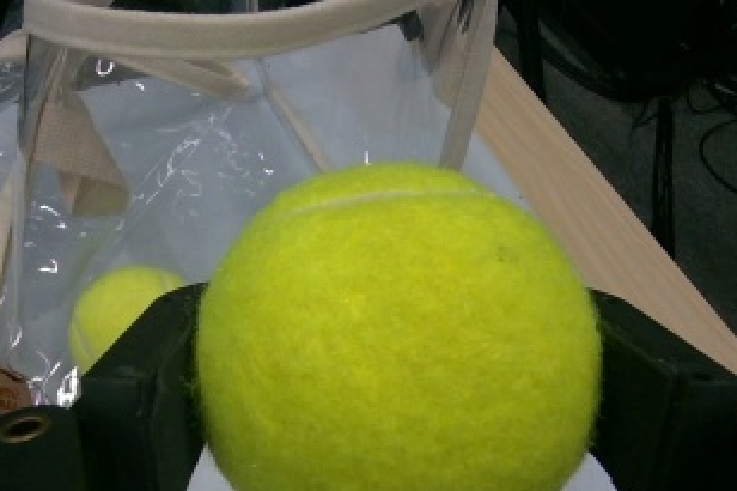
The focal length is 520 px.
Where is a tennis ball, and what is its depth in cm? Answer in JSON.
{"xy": [400, 358], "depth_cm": 6.4}
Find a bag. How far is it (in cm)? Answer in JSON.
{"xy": [128, 125], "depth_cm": 37.2}
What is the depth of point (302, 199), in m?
0.079
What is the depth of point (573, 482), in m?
0.288
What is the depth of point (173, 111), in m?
0.384
